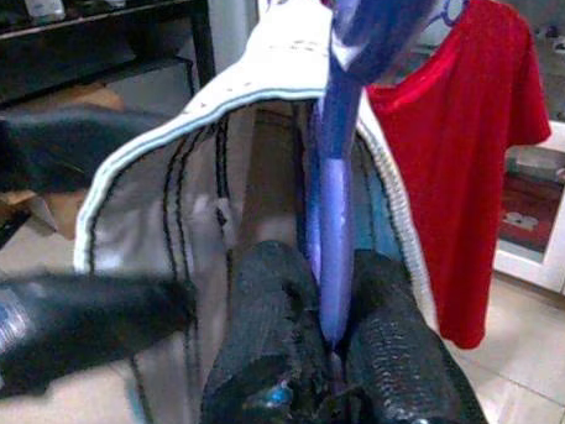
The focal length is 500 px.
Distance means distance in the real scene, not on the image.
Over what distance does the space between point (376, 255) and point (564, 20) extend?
3.851 ft

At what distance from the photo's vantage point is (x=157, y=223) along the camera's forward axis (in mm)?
134

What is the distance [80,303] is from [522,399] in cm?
111.3

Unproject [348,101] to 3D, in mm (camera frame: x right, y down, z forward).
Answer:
(8, -14, 63)

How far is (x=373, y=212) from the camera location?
0.108 m

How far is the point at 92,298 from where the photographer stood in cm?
10.4

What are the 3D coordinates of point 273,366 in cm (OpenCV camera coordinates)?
(-0.1, 1.9, 6.0)

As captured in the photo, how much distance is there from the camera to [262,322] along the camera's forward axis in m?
0.067

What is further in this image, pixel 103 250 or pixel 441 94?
pixel 441 94

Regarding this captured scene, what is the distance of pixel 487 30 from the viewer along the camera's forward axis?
1.852 ft

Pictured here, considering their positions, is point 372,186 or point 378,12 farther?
point 372,186

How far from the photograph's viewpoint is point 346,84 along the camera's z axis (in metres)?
0.062

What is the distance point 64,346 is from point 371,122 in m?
0.078

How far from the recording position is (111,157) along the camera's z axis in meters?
0.106

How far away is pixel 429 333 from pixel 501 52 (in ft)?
1.933

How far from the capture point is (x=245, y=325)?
67mm

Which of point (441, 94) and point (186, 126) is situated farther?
point (441, 94)
